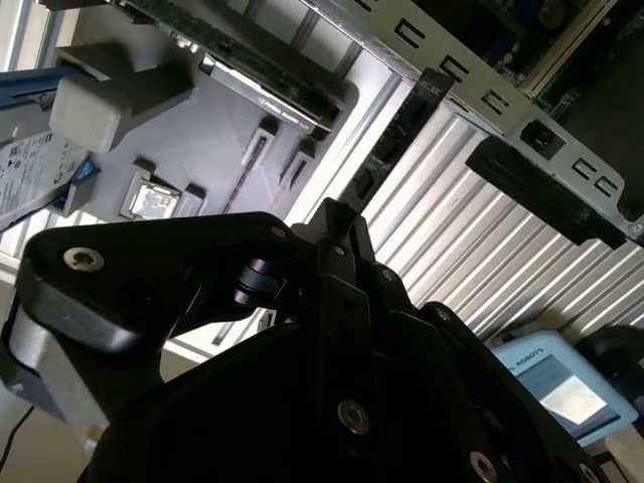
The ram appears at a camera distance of 14 centimetres.
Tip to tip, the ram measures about 6 centimetres.
